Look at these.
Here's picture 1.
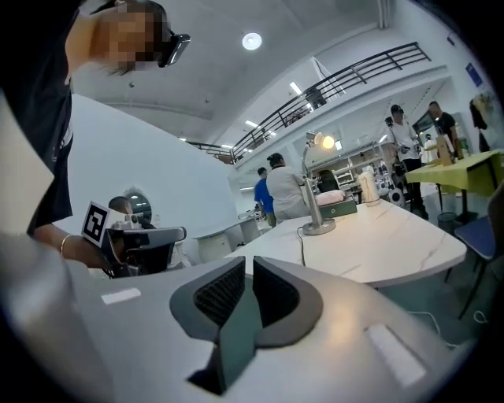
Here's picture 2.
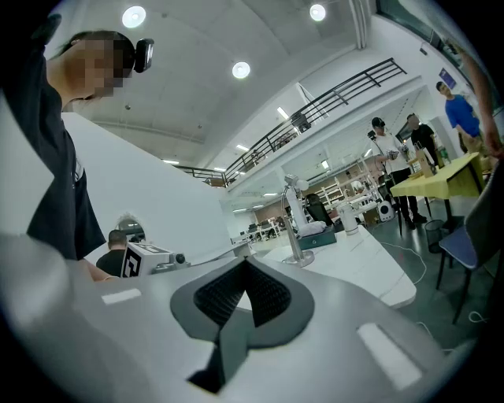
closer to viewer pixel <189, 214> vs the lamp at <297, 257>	The lamp at <297, 257>
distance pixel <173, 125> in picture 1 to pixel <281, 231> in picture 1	723 cm
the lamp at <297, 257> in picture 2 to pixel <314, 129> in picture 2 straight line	328 cm
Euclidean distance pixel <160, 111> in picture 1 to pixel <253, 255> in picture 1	676 cm
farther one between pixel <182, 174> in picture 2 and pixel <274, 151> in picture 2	Pixel <274, 151> in picture 2
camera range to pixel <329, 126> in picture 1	249 cm
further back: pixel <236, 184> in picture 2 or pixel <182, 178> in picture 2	Pixel <236, 184> in picture 2
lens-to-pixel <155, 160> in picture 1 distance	157 cm
